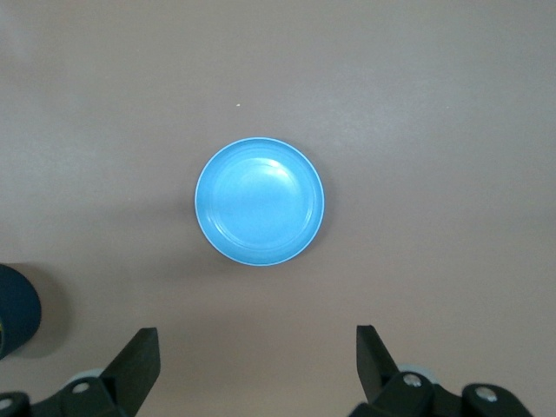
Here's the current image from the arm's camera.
* **fingertip plane to the light-blue plate at pixel (259, 195):** 370 millimeters.
* **Image vertical correction to aim the jaws at the light-blue plate at pixel (259, 195):** Up.
